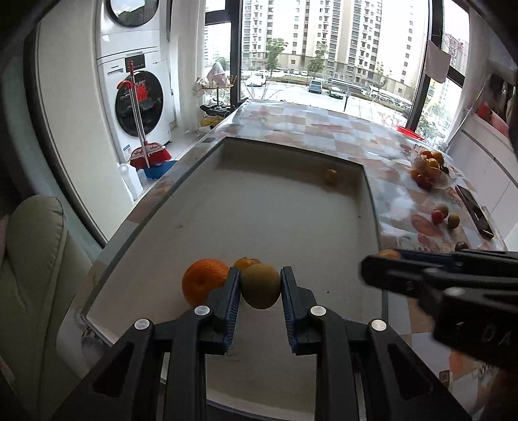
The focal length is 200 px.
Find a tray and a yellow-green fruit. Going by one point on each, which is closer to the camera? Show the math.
Tray: pixel (284, 207), depth ≈ 22.1 cm
Yellow-green fruit: pixel (260, 285), depth ≈ 10.4 cm
Comparison: 10.4 < 22.1
Closer: yellow-green fruit
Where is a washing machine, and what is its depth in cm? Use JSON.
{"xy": [152, 110], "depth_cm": 112.8}
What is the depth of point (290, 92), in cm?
223.5
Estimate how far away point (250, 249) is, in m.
0.180
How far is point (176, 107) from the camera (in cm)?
151.2
